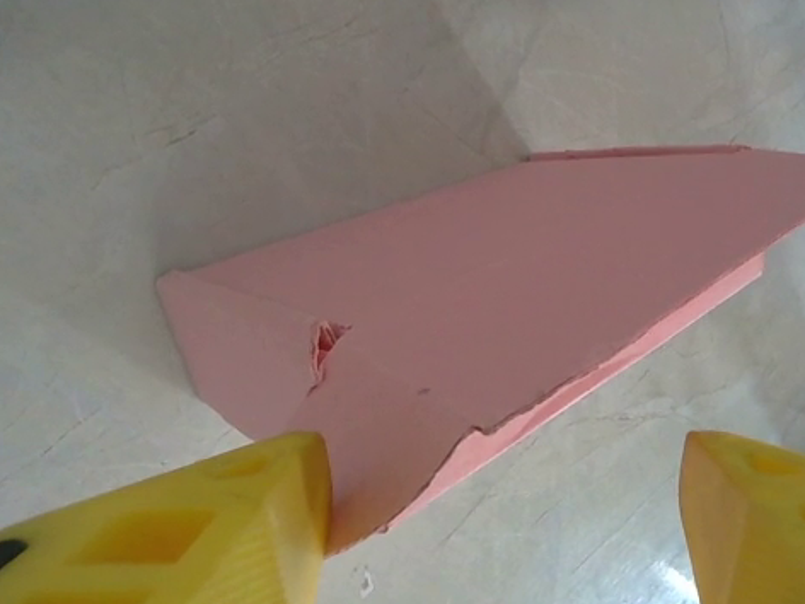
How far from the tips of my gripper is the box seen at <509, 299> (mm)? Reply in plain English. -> The gap is 42 mm.
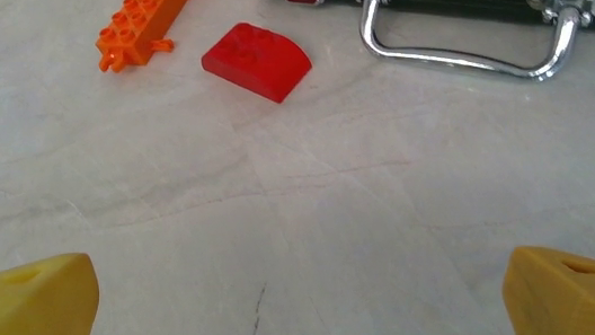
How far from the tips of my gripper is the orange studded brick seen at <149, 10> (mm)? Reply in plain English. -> The gap is 257 mm.
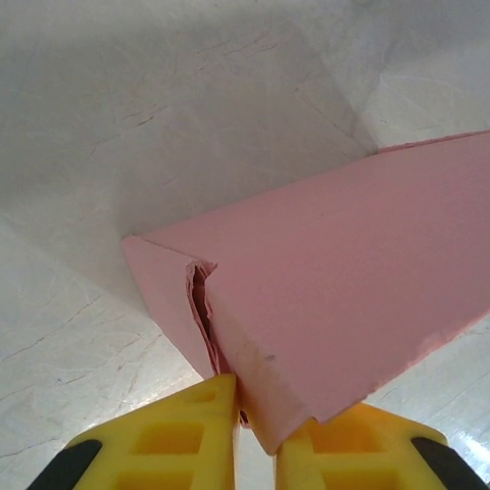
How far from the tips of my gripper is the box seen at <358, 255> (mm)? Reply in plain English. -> The gap is 41 mm.
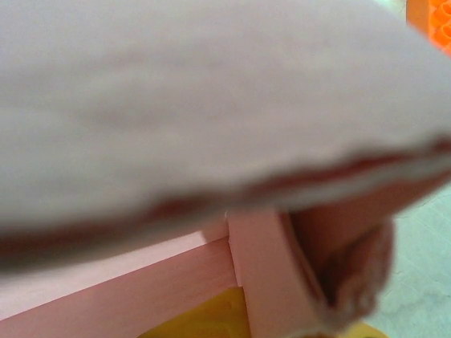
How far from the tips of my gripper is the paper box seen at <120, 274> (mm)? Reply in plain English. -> The gap is 52 mm.
